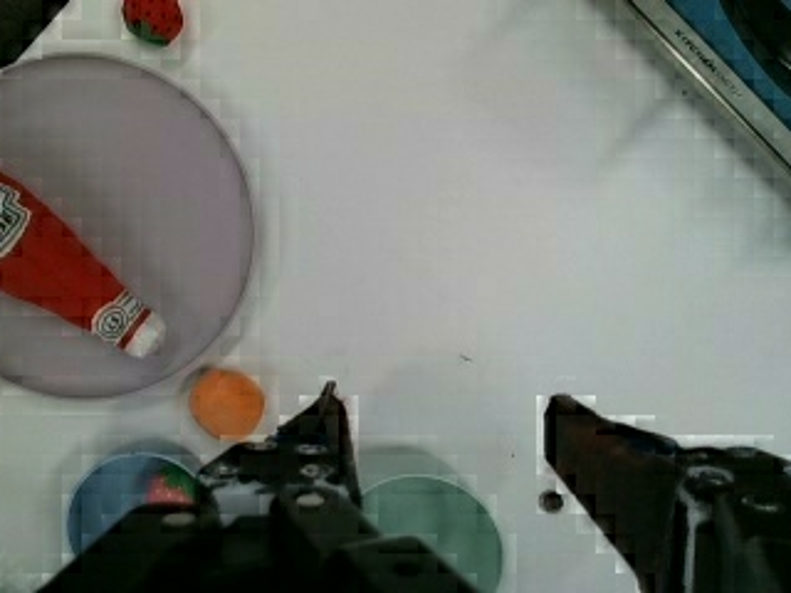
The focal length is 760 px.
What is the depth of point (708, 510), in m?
0.121
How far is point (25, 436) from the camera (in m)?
0.565
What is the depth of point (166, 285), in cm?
55.9
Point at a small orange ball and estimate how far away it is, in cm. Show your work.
Location: (226, 401)
Opposite edges: (227, 369), (227, 438)
Size in the image = 438 - 369 = 69 px
True size ≈ 5.0 cm
Depth = focal length × true size / size in the image = 760 × 5.0 / 69 = 55.1 cm
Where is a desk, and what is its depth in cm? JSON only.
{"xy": [456, 248], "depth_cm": 57.7}
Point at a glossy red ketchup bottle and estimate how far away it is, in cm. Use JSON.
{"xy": [13, 248], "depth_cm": 50.5}
